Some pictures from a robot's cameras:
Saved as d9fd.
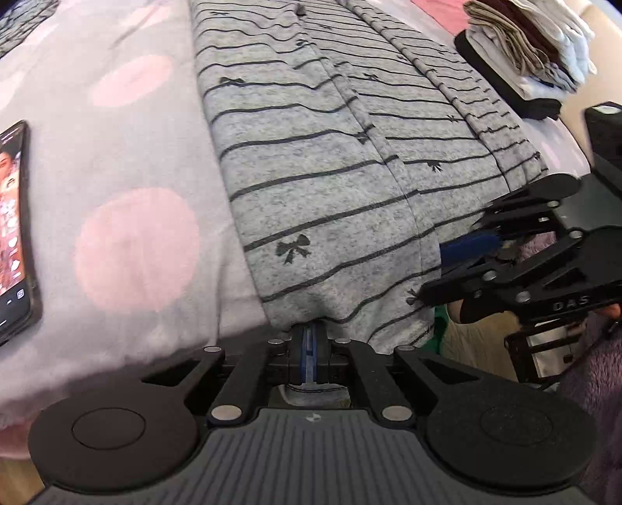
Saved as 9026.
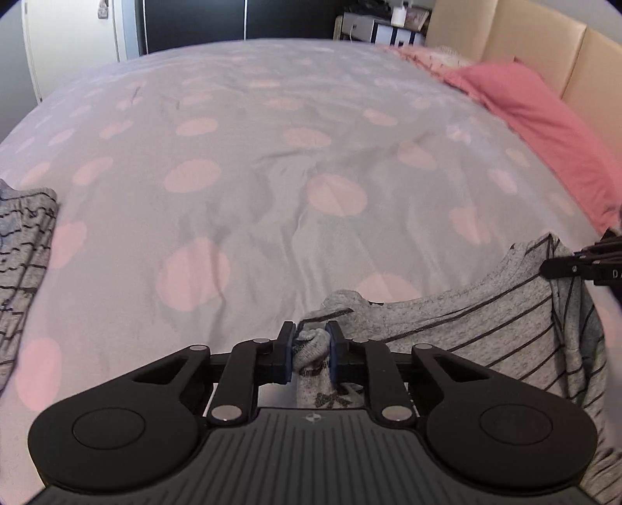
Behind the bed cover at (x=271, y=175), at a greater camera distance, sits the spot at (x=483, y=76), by 36 centimetres.
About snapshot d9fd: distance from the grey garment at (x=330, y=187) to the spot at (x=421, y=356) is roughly 10 centimetres
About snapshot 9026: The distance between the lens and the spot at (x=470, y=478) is 4 centimetres.
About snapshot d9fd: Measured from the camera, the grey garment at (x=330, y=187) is 16 centimetres away.
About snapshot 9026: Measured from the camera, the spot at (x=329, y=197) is 32 centimetres away.
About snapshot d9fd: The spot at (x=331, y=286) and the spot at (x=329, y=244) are 2 centimetres apart.
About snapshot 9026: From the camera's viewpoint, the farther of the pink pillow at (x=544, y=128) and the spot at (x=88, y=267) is the pink pillow at (x=544, y=128).
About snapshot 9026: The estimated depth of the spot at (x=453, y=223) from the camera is 32 centimetres.
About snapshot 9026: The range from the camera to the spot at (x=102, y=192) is 30 centimetres.
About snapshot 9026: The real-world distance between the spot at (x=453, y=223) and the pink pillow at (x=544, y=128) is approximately 63 centimetres.
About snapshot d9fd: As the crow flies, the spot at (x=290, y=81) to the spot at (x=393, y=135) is 9 centimetres.
